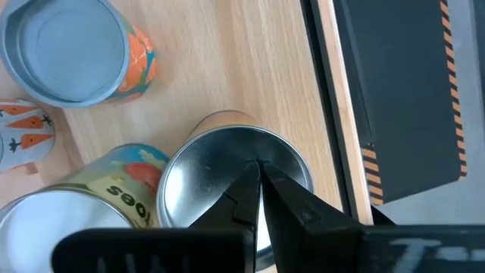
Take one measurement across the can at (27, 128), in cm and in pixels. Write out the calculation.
Physical size ≈ 5.3 cm
Edge pixels: (27, 101), (27, 163)
Size in pixels = 163 − 101 = 62 px
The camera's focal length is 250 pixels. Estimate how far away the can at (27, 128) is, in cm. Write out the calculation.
Distance = focal length × physical size / size in pixels = 250 × 5.3 / 62 = 21.4 cm
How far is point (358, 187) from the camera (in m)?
0.258
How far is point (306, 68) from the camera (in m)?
0.194
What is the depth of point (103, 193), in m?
0.111
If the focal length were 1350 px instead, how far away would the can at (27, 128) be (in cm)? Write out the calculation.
Distance = focal length × physical size / size in pixels = 1350 × 5.3 / 62 = 115.4 cm
